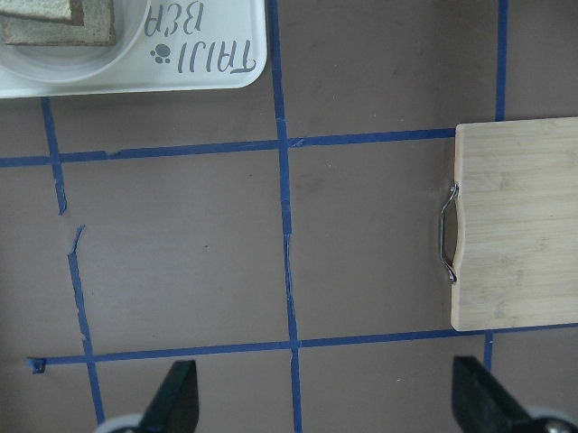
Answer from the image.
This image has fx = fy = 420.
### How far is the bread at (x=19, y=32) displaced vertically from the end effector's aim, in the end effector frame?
Up by 8.2 inches.

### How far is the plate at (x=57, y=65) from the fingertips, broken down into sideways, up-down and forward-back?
Left by 10.0 inches; up by 7.2 inches; forward by 11.5 inches.

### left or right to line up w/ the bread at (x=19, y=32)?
Left.

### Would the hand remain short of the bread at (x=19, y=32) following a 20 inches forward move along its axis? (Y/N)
N.

